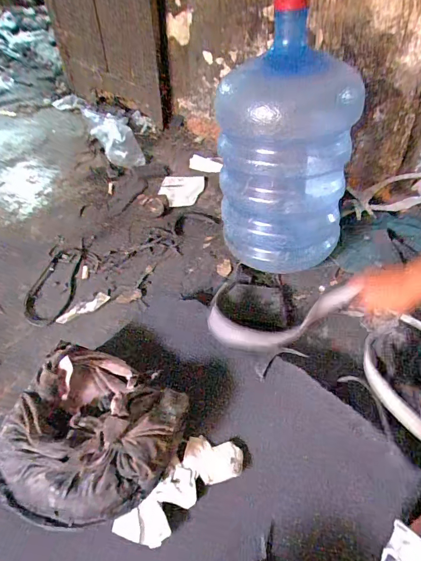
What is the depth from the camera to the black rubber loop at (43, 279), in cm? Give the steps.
Edge pixels: (84, 247), (31, 323)
Actual size across the line of sight ~ 21.0 cm
Apparent size = sqrt((84 - 31)**2 + (323 - 247)**2) = 93 px
Focal length ~ 360 px
Distance from the camera = focal length * actual size / apparent size = 360 * 21.0 / 93 = 81.3 cm
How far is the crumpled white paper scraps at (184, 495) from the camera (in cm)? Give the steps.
Edge pixels: (232, 440), (137, 543)
Actual size across the line of sight ~ 18.6 cm
Apparent size = sqrt((232 - 137)**2 + (543 - 440)**2) = 140 px
Distance from the camera = focal length * actual size / apparent size = 360 * 18.6 / 140 = 47.8 cm
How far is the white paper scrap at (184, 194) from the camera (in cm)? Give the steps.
Edge pixels: (158, 191), (203, 191)
Actual size across the line of sight ~ 14.0 cm
Apparent size = 203 - 158 = 45 px
Distance from the camera = focal length * actual size / apparent size = 360 * 14.0 / 45 = 112.0 cm
